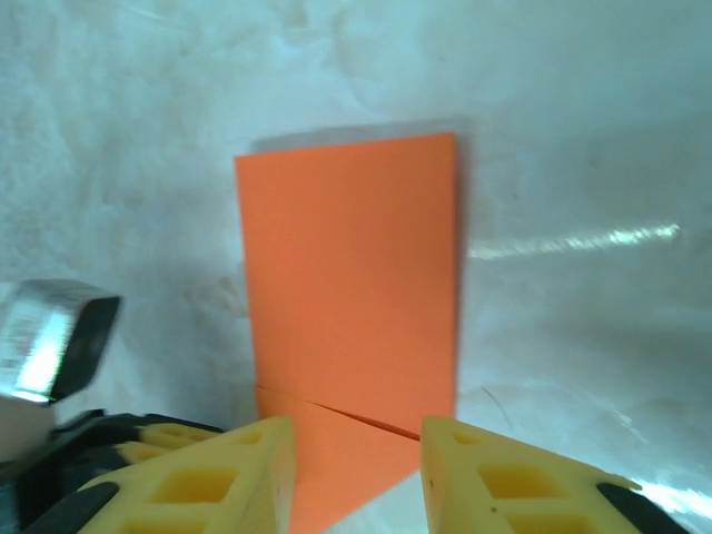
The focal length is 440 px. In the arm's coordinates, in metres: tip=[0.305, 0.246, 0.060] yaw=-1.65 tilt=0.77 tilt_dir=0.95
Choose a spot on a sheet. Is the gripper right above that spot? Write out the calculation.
Sheet: pixel (350, 279)
Where the gripper would land: (465, 376)
Gap right in the image ≈ -0.043 m
Gap up in the image ≈ 0.028 m
Image right, in the arm's axes = (cos(yaw), sin(yaw)) = (cos(-1.65), sin(-1.65)) = (-0.079, -0.997)
Image up, in the arm's axes = (-sin(yaw), cos(yaw)) = (0.997, -0.079)
Move = gap right * image right + gap up * image up = -0.043 * (-0.079, -0.997) + 0.028 * (0.997, -0.079) = (0.031, 0.041) m
New position = tip + move = (0.305, 0.246) + (0.031, 0.041) = (0.336, 0.287) m
Distance to move = sqrt(0.031^2 + 0.041^2) = 0.051 m
Lined up (within 0.02 m)? 0.051 >= 0.02, so no
